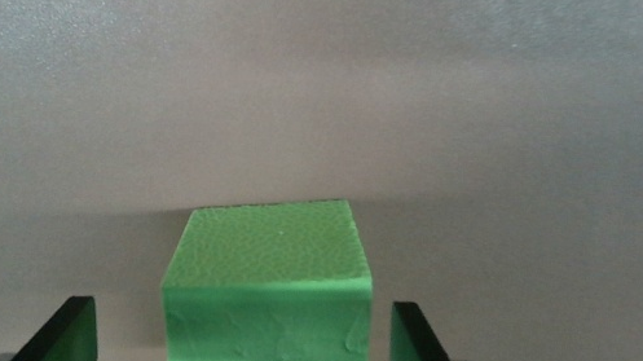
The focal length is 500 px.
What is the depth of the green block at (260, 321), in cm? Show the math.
Real span ≈ 5.8 cm
Opposite edges: (166, 321), (369, 321)
Span in pixels = 369 - 166 = 203 px
Depth = focal length × real span / span in pixels = 500 × 5.8 / 203 = 14.3 cm
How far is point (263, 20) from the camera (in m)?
0.18
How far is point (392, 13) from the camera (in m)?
0.18
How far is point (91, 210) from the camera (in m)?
0.20
